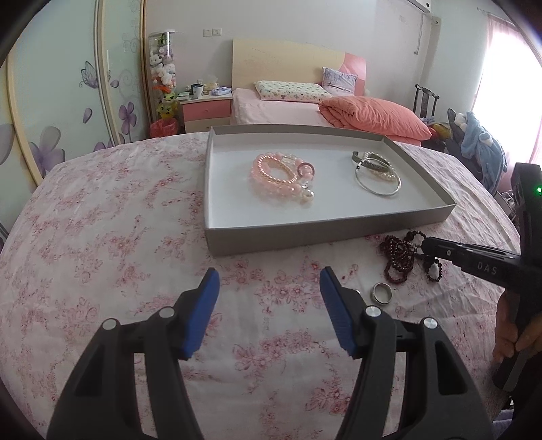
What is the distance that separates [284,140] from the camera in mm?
314

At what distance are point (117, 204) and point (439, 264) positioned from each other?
38.4 cm

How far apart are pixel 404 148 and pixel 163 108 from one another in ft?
6.468

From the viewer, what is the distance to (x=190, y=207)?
209mm

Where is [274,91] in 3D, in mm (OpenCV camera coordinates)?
(38, -1060, 1472)

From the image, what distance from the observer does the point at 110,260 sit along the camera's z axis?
153 millimetres

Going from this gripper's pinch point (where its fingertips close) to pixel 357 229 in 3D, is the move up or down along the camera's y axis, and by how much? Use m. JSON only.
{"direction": "up", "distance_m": 0.027}

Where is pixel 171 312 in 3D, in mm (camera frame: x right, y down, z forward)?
(-40, 37, 71)

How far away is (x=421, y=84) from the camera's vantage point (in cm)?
190.7

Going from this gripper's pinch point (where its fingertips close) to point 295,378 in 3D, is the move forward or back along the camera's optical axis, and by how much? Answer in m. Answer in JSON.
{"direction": "back", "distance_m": 0.022}

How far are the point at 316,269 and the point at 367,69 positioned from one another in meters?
2.710

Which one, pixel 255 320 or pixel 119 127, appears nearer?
pixel 255 320

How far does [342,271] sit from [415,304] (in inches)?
3.24

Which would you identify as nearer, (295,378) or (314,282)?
(295,378)

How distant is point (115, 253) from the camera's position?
159 mm

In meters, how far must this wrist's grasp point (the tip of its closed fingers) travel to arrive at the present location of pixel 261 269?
0.038

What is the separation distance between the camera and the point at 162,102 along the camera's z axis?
152.8 centimetres

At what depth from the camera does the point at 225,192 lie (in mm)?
228

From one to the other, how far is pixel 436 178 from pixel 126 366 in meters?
0.511

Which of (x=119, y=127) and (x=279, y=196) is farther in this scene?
(x=119, y=127)

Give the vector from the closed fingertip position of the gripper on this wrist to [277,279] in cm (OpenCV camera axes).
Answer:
(0.6, 1.2, 3.2)

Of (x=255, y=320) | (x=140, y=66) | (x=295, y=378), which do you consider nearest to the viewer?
(x=295, y=378)

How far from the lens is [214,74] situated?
1.617 metres

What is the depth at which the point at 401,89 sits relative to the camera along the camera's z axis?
201.6 centimetres

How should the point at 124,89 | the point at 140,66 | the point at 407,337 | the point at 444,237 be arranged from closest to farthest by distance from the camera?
the point at 407,337 → the point at 444,237 → the point at 124,89 → the point at 140,66

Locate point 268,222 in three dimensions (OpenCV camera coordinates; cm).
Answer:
(-0.2, 0.2, 20.2)

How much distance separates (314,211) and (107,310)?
0.733 ft
